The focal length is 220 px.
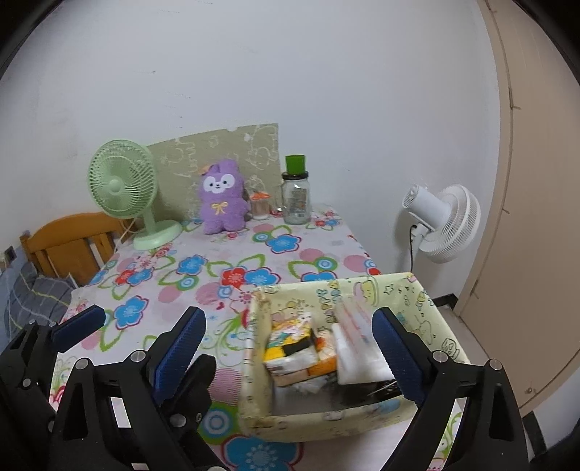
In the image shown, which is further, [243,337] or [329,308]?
[243,337]

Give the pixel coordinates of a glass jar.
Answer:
(297,199)

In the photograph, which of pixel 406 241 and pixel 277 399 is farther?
pixel 406 241

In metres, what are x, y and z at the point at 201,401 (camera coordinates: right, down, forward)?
(-0.039, 0.069, 0.078)

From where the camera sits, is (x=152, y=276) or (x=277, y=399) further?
(x=152, y=276)

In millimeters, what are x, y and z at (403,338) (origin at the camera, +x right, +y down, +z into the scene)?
(49, 38, 80)

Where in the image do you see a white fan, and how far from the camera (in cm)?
[445,221], 59.4 cm

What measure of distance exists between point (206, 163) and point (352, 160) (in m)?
0.48

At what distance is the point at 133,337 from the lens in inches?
11.47

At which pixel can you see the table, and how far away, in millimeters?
(218, 261), 481 millimeters

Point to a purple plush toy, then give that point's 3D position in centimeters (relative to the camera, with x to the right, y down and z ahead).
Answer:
(220, 198), at (-18.4, -13.8, 58.3)

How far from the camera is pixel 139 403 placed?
4.4cm

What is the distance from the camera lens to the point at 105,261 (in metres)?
0.72

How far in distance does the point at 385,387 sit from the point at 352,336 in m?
0.07

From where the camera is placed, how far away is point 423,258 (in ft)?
3.08

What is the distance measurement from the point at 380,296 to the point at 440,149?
2.571 ft

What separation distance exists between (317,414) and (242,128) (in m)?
0.70

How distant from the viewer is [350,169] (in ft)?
2.29

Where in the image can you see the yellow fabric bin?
(326, 417)

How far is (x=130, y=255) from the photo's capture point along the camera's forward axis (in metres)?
0.53

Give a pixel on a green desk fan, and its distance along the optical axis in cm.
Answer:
(123,192), 43.0 cm

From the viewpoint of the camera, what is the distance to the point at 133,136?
547 millimetres

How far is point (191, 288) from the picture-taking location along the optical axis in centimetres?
40.4
